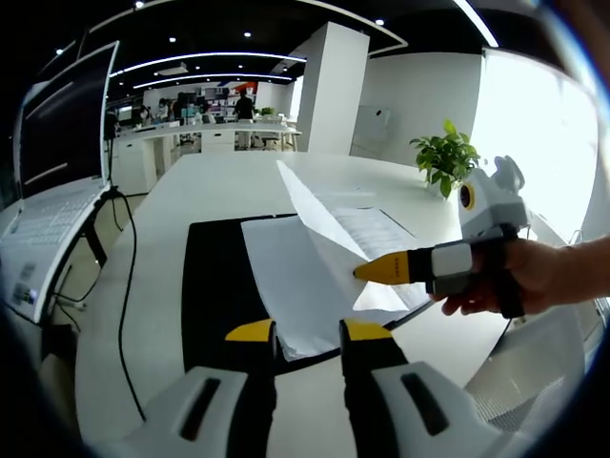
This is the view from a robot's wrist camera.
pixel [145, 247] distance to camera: 11.3 in
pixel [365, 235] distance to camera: 15.8 in
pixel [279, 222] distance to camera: 16.3 in
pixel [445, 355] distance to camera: 7.4 in
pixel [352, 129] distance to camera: 113.3 in
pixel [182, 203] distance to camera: 17.2 in
